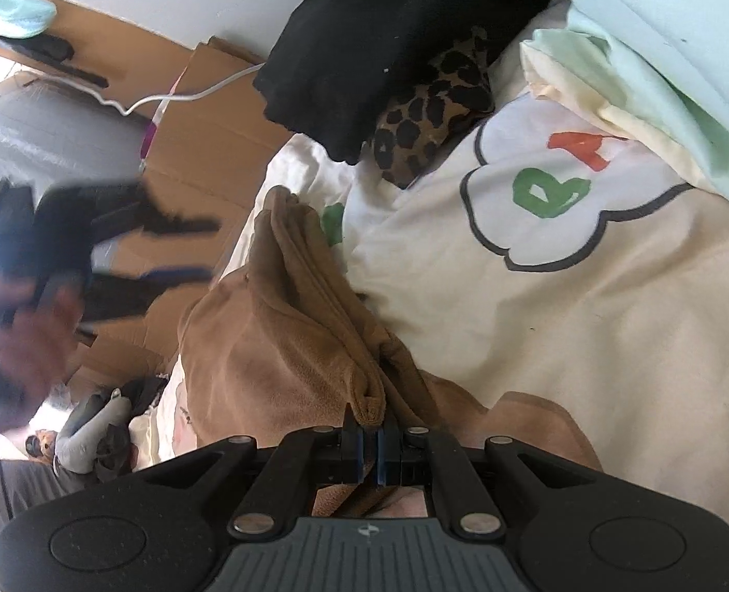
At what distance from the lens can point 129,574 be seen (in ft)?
0.116

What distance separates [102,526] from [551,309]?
0.519 ft

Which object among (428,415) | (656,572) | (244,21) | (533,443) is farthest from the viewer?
(244,21)

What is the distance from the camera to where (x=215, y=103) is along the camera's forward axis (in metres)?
0.487

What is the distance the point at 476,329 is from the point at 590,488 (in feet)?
0.376

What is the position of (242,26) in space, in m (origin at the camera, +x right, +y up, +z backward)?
(-0.171, 0.381, -0.420)

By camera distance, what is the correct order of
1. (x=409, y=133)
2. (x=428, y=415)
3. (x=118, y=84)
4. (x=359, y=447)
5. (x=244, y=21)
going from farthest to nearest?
(x=118, y=84) → (x=244, y=21) → (x=409, y=133) → (x=428, y=415) → (x=359, y=447)

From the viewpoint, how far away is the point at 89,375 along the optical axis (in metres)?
0.839

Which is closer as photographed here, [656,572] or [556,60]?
[656,572]

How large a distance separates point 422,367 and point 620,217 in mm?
113

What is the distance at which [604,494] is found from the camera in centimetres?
5.4

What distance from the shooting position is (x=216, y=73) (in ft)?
1.482

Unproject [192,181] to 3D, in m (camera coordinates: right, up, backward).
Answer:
(-0.288, 0.195, -0.578)

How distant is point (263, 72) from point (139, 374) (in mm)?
877

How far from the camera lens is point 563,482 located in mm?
66

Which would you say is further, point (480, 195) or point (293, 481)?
point (480, 195)

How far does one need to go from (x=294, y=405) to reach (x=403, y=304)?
83 millimetres

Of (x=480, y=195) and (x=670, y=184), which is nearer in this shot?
(x=670, y=184)

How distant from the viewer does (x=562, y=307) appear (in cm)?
13.8

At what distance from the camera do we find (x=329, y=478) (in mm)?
89

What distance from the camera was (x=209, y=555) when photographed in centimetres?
4.3

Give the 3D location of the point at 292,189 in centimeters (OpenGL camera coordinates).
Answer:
(-8.5, 12.7, -43.8)

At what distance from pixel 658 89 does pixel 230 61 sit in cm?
52.5
